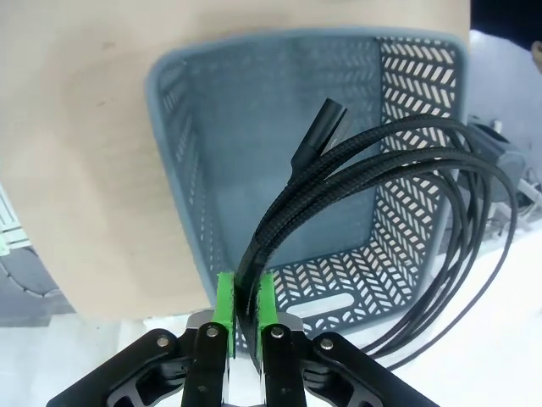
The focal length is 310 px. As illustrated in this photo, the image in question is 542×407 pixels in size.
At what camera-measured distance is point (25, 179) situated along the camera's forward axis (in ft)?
0.91

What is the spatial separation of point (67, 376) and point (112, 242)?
1438mm

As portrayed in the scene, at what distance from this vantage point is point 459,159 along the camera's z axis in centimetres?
12.4

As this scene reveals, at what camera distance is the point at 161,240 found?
1.178ft

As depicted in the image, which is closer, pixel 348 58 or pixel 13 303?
pixel 348 58

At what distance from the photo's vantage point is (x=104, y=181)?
30.3 cm

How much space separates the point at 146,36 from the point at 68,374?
1.66 meters

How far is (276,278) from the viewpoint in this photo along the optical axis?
39.5cm

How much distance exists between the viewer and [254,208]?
35.5cm

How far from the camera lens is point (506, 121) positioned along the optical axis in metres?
1.38

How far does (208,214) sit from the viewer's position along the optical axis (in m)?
0.30

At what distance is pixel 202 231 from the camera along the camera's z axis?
0.25 m

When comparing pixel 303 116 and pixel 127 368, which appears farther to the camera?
pixel 303 116

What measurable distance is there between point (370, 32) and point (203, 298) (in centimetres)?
38.9

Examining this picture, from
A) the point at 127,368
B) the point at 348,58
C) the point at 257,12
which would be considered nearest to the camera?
the point at 127,368

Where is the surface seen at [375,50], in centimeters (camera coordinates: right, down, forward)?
(10.8, -16.6, 27.7)

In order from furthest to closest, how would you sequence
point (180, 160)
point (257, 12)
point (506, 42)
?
point (506, 42) → point (257, 12) → point (180, 160)

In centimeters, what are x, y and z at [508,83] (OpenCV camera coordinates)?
(131.9, -70.6, 124.0)

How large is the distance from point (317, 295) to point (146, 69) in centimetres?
31.5

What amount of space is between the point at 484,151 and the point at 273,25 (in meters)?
1.23

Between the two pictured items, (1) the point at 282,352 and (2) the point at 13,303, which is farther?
(2) the point at 13,303

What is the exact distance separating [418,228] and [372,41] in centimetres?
19.9

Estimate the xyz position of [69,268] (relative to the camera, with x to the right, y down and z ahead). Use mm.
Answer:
(-275, 79, 355)
